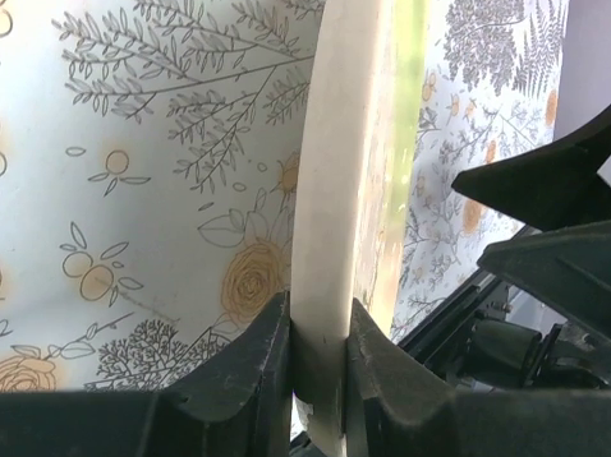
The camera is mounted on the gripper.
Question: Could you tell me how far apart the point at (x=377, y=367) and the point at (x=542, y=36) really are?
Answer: Around 19.6 inches.

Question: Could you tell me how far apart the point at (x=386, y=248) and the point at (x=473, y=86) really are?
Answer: Around 7.6 inches.

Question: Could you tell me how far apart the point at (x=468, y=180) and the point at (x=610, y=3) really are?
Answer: Around 14.9 inches.

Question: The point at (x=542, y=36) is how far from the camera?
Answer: Around 19.0 inches.

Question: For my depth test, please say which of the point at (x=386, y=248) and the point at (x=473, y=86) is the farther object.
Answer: The point at (x=473, y=86).

